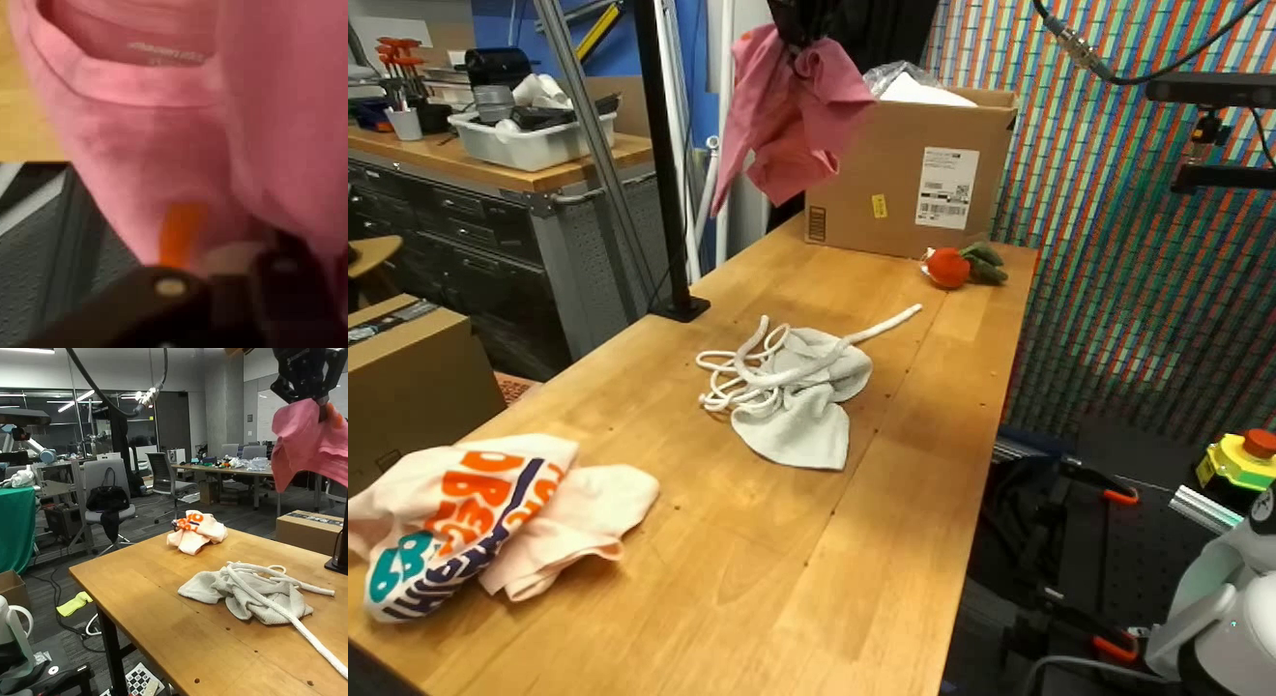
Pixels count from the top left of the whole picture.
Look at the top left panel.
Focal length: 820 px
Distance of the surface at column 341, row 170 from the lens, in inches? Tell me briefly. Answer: The distance from the camera to the surface at column 341, row 170 is 5.7 in.
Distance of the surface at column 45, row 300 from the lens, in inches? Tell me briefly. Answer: The distance from the camera to the surface at column 45, row 300 is 48.5 in.
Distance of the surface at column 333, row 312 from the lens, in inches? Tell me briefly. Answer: The distance from the camera to the surface at column 333, row 312 is 4.4 in.
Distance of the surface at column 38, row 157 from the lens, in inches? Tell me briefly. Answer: The distance from the camera to the surface at column 38, row 157 is 27.1 in.
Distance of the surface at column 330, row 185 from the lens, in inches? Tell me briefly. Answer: The distance from the camera to the surface at column 330, row 185 is 5.7 in.
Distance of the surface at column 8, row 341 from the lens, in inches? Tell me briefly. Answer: The distance from the camera to the surface at column 8, row 341 is 49.3 in.
